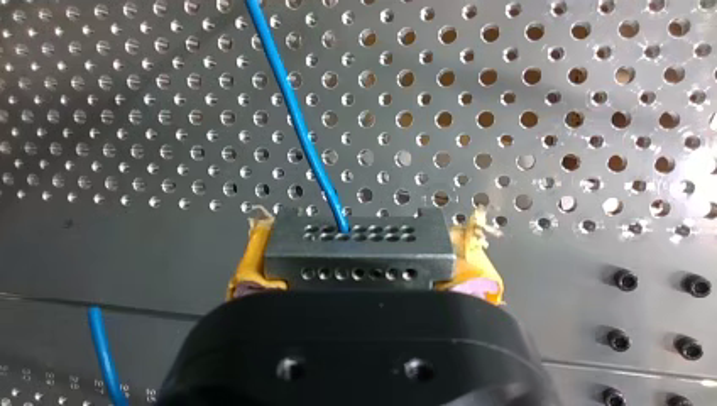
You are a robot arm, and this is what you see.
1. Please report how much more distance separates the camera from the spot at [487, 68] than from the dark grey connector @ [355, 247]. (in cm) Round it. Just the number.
13
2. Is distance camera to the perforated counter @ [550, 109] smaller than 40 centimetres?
yep
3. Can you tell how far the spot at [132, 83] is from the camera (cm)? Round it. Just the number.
30
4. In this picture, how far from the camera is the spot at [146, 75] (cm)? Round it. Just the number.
29
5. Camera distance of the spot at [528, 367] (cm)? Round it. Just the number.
8
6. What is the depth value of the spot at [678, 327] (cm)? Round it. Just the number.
24
